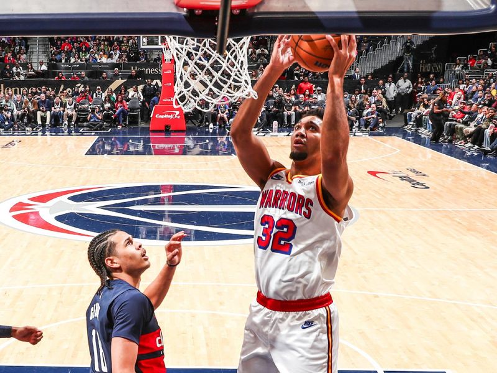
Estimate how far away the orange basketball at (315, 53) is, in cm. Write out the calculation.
Endpoints: (290, 44), (341, 44)
Actual span ≈ 26.2 cm
Span in pixels = 341 - 290 = 51 px
Focal length ≈ 630 px
Depth = focal length * actual span / span in pixels = 630 * 26.2 / 51 = 323.6 cm
